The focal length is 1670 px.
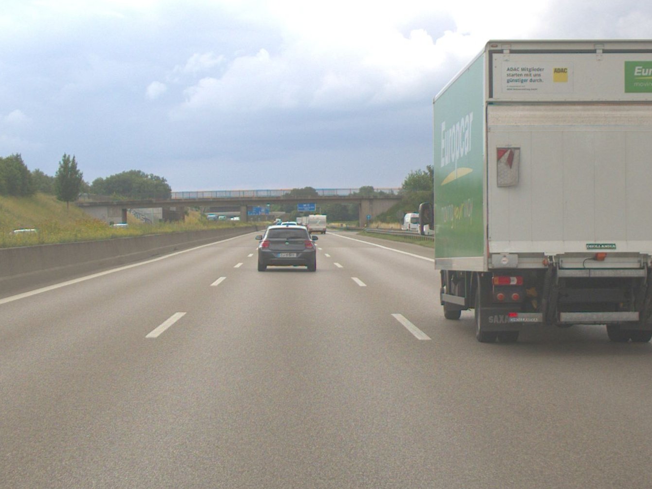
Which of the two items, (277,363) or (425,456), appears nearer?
(425,456)

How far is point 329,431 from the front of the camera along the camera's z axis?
1194 centimetres

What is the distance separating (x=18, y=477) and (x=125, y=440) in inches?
65.0

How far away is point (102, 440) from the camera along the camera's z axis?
11.7 m

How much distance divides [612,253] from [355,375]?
309cm

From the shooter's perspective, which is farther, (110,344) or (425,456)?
(110,344)

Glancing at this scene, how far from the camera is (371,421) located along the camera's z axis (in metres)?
12.7

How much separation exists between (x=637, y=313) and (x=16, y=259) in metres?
20.4

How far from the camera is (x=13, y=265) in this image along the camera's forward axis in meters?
35.3

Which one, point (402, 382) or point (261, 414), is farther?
point (402, 382)

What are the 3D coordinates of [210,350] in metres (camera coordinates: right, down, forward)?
(-1.33, 1.21, 19.16)

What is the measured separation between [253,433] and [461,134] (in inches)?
441

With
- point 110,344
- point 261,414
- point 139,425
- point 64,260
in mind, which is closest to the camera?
point 139,425

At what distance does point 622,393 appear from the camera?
14.8m

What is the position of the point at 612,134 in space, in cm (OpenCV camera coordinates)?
(297, -113, 1729)

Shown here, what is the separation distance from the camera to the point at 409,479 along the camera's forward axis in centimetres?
987

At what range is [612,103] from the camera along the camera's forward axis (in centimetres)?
1732

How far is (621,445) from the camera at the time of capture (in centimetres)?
1135

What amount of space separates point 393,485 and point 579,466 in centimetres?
136

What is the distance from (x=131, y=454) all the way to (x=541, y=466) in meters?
2.66

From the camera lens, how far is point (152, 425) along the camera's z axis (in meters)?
12.3

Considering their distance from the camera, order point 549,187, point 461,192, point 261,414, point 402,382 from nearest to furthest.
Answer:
point 261,414 → point 402,382 → point 549,187 → point 461,192

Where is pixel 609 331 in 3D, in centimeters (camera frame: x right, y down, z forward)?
(303, 92, 1787)
